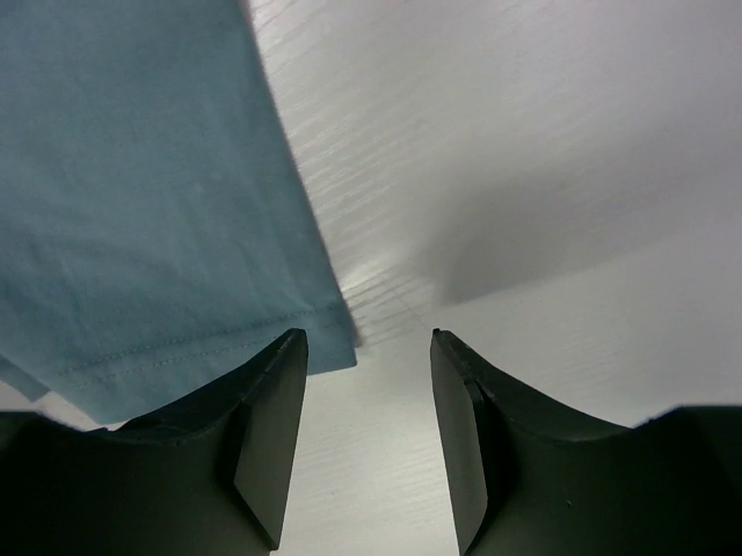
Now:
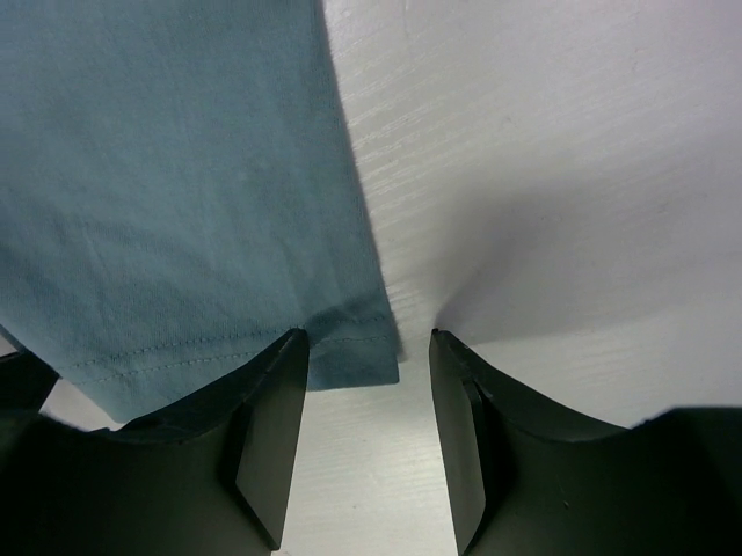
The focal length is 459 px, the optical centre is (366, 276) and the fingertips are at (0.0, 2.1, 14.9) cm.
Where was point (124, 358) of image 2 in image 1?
[102, 363]
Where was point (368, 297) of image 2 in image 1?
[320, 288]
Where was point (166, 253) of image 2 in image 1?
[135, 264]
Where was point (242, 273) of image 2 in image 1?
[206, 277]
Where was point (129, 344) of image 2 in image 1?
[105, 350]
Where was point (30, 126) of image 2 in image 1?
[2, 157]
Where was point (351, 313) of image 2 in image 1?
[307, 305]
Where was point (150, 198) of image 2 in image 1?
[116, 215]
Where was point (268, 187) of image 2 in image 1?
[222, 196]
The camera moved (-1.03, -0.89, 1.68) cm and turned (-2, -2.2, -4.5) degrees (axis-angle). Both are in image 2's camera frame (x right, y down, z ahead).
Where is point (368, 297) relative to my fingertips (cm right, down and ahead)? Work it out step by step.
Match in image 1: (320, 288)
Lens distortion: small
Corrected for the turn = (320, 288) rotated by (2, 2.2, 4.5) degrees = (338, 269)
Disparity in x = 338 - 368 = -30 px
Pixels from centre = 338 - 366 = -28 px
Depth = (focal length · move right - pixels from centre · move ahead) / disparity = (459 · (-1.03) - (-28) · 1.68) / (-30) = (-472.77 - (-47.04)) / (-30) = -425.73 / (-30) = 14.2 cm
Right of the camera = (x - centre x) · depth / focal length = (368 - 366) · 14.2 / 459 = 0.1 cm
Down from the camera = (y - centre y) · depth / focal length = (297 - 276) · 14.2 / 459 = 0.6 cm
Offset = (right, down, depth) - fingertips = (0.1, 0.6, 14.2) - (0.0, 2.1, 14.9) = (0.1, -1.5, -0.7) cm
Is that point where the fingertips would close? maybe
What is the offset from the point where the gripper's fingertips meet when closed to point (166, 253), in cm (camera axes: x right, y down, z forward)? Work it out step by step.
Match in image 1: (135, 264)
Lens distortion: small
Corrected for the turn = (135, 264) rotated by (2, 2.2, 4.5) degrees = (158, 231)
Disparity in y = 231 - 253 = -22 px
Pixels from centre = 231 - 276 = -45 px
Depth = (focal length · move down - pixels from centre · move ahead) / disparity = (459 · (-0.89) - (-45) · 1.68) / (-22) = (-408.51 - (-75.6)) / (-22) = -332.91 / (-22) = 15.1 cm
Right of the camera = (x - centre x) · depth / focal length = (166 - 366) · 15.1 / 459 = -6.6 cm
Down from the camera = (y - centre y) · depth / focal length = (253 - 276) · 15.1 / 459 = -0.8 cm
Offset = (right, down, depth) - fingertips = (-6.6, -0.8, 15.1) - (0.0, 2.1, 14.9) = (-6.6, -2.9, 0.2) cm
Is that point where the fingertips would close? no
